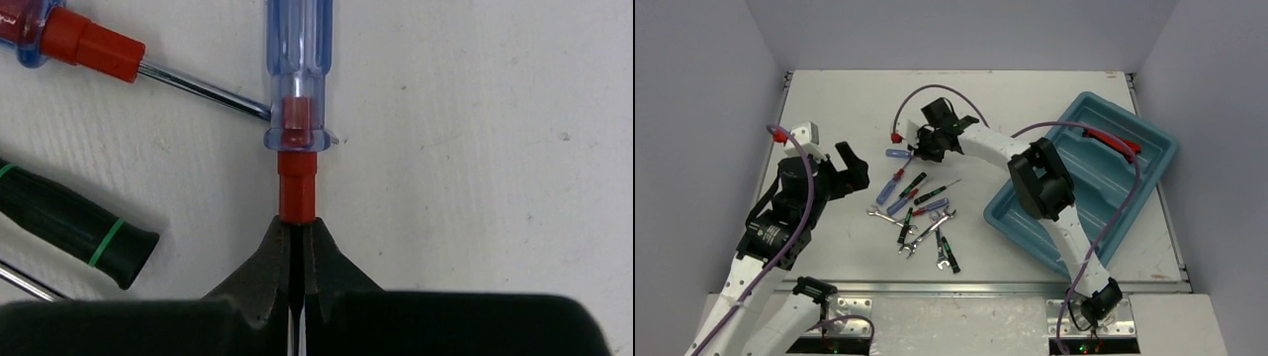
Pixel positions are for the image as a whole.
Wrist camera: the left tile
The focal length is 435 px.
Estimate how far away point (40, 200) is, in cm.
12.4
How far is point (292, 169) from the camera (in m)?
0.124
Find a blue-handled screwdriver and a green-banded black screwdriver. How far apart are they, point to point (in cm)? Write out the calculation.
Blue-handled screwdriver: at (297, 1), depth ≈ 12.1 cm
Green-banded black screwdriver: at (43, 211), depth ≈ 12.4 cm
Offset in the image plane ≈ 9.4 cm
Depth offset = 12.4 - 12.1 = 0.3 cm
Total distance = √(offset in the image plane² + depth offset²) = √(9.4² + 0.3²) = 9.4 cm
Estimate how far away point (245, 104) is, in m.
0.140
